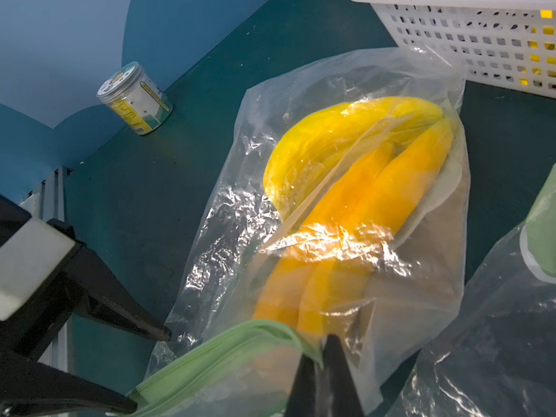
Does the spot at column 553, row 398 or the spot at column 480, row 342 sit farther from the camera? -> The spot at column 480, row 342.
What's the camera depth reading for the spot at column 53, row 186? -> 0.650 metres.
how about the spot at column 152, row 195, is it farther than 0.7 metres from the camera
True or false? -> False.
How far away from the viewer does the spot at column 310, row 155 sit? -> 0.226 metres.
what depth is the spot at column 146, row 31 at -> 0.640 metres.
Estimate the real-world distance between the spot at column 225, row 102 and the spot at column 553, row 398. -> 0.498 metres.
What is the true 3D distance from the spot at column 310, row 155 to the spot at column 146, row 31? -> 0.578 metres.
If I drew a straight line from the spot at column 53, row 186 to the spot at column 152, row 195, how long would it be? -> 0.306 metres.
